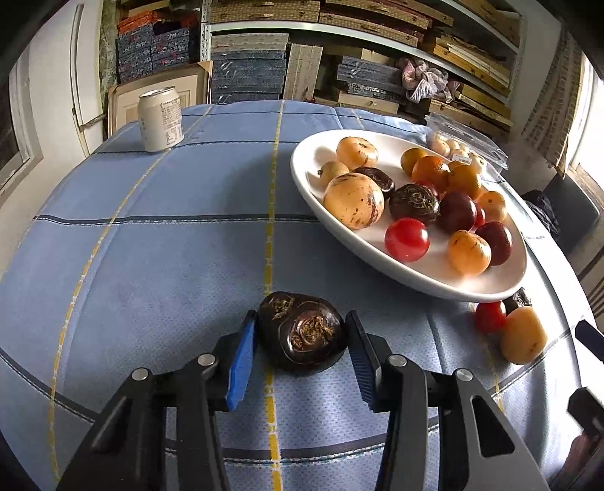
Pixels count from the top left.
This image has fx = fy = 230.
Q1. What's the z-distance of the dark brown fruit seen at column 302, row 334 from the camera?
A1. I'd estimate 102 millimeters.

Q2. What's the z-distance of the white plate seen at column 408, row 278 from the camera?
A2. I'd estimate 117 millimeters.

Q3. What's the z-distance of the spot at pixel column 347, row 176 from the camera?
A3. I'd estimate 157 millimeters.

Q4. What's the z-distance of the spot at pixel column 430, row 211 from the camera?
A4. I'd estimate 164 millimeters.

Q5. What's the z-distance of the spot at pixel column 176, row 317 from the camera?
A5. I'd estimate 122 millimeters.

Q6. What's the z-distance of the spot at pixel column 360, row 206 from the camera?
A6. I'd estimate 151 millimeters.

